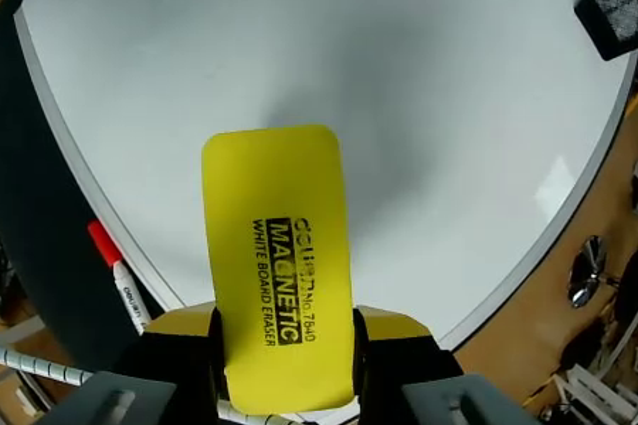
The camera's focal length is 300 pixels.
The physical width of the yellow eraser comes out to 4.6 cm.
